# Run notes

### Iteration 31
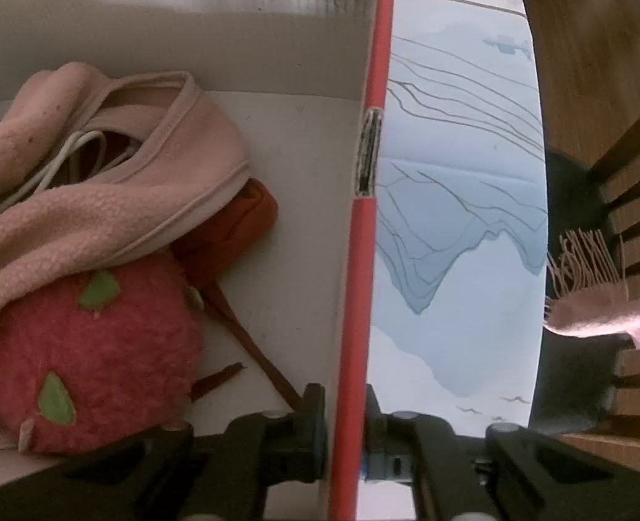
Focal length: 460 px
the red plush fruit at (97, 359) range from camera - 5 inches.
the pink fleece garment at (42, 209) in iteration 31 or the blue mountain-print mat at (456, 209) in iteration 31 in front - The pink fleece garment.
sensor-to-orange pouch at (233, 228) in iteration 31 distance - 8 inches.

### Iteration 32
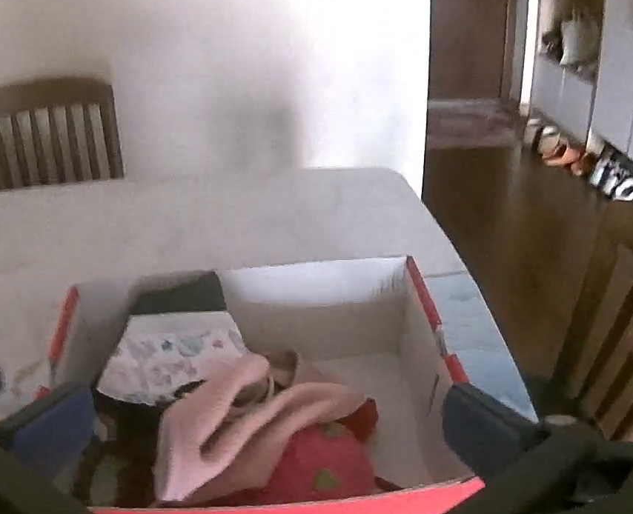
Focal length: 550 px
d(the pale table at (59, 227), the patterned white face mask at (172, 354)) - 16 inches.
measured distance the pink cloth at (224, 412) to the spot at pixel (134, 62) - 50 inches.
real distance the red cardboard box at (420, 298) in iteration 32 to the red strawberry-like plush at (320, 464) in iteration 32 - 6 inches.
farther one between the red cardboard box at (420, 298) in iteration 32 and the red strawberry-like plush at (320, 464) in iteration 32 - The red cardboard box.
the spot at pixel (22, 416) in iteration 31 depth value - 5 inches.
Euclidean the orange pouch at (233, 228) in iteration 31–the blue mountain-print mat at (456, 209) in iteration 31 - 4 inches.
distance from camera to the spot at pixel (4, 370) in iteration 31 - 5 inches.
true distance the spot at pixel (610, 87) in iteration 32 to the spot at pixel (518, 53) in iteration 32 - 32 inches.
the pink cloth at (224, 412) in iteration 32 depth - 11 inches.
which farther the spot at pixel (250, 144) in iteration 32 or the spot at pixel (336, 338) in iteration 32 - The spot at pixel (250, 144) in iteration 32.
